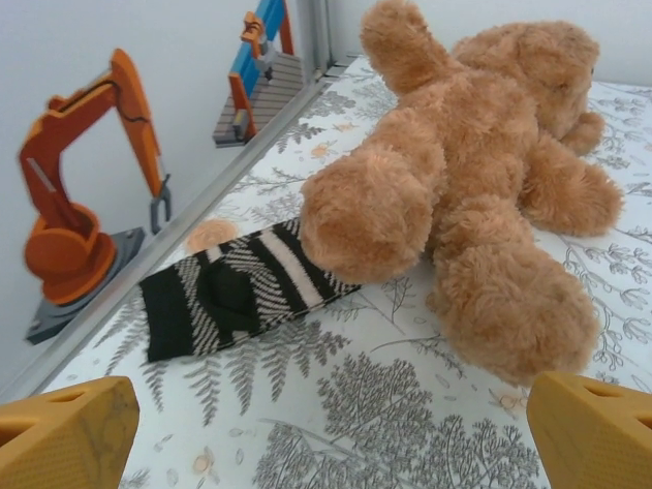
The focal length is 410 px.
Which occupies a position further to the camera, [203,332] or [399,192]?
[203,332]

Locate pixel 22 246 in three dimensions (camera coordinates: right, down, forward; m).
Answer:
(-0.212, 0.001, 0.280)

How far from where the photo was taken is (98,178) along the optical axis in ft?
1.045

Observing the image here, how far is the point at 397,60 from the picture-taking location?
0.881 feet

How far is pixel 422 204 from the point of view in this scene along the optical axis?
0.176m

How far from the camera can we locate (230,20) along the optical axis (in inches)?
15.96

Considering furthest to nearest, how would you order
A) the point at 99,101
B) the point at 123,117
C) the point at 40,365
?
the point at 123,117
the point at 99,101
the point at 40,365

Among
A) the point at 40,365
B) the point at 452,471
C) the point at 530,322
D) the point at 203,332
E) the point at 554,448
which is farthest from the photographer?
the point at 40,365

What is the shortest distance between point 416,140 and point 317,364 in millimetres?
137

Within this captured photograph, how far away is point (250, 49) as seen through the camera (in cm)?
44.5

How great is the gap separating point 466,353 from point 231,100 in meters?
0.368

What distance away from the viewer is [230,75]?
1.405ft

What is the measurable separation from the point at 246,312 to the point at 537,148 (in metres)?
0.223

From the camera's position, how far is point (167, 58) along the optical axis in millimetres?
348

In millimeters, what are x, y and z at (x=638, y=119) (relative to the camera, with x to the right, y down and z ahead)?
(279, -112, 362)

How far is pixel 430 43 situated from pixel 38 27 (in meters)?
0.250

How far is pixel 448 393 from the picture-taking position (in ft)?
0.709

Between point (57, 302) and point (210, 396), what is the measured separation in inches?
6.89

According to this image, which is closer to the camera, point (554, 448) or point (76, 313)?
point (554, 448)

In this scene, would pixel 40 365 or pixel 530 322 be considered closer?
pixel 530 322

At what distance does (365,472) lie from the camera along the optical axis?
0.638 feet

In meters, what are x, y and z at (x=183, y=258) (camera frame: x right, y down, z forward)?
(-0.104, 0.011, 0.297)

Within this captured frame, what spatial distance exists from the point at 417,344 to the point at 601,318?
0.108 m
